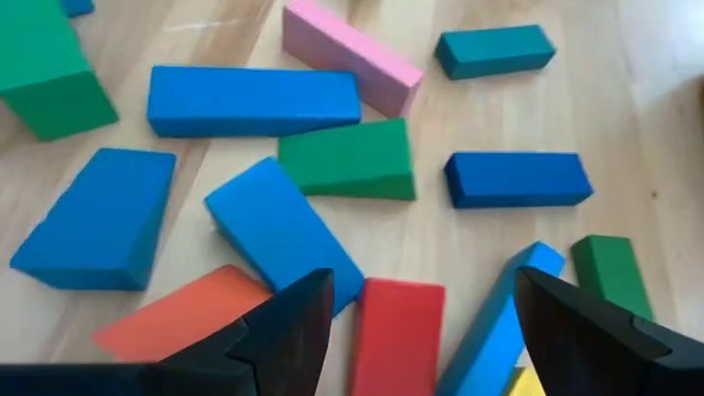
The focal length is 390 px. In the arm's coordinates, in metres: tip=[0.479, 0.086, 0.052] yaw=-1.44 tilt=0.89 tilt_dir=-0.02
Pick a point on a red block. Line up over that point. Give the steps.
Red block: pixel (394, 351)
Going straight down, the gripper lands at: (401, 309)
Error right in the picture ~ -0.001 m
Error up in the picture ~ -0.013 m
Picture right, in the arm's axes = (cos(yaw), sin(yaw)) = (cos(-1.44), sin(-1.44)) = (0.130, -0.991)
Picture up, in the arm's axes = (-sin(yaw), cos(yaw)) = (0.991, 0.130)
Move = error right * picture right + error up * picture up = -0.001 * (0.130, -0.991) + (-0.013) * (0.991, 0.130) = (-0.013, -0.001) m
Goal = tip + move = (0.479, 0.086) + (-0.013, -0.001) = (0.466, 0.085) m
Distance to move = sqrt((-0.013)**2 + (-0.001)**2) = 0.013 m
Lined up before moving (within 0.02 m)? 0.013 < 0.02, so yes
